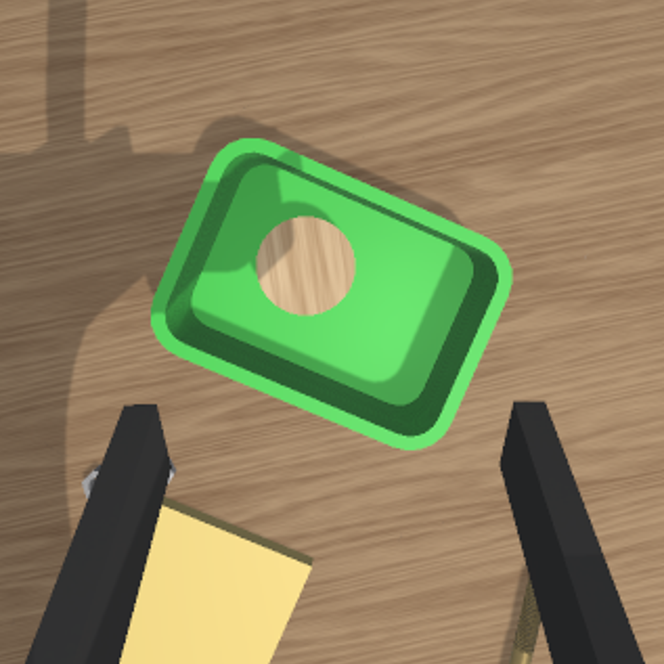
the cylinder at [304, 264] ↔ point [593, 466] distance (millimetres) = 208
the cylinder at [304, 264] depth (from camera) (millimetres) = 313
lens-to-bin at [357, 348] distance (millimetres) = 349
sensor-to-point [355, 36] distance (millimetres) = 322
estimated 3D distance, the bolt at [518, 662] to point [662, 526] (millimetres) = 115
